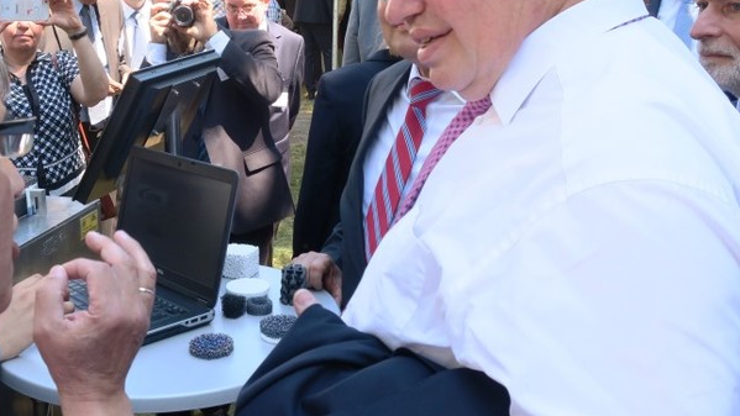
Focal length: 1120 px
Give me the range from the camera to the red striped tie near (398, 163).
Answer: 7.2 ft.
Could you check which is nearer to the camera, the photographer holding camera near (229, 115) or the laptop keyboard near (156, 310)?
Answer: The laptop keyboard.
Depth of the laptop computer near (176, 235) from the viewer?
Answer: 7.4 ft.
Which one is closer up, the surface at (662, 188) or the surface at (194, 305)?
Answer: The surface at (662, 188).
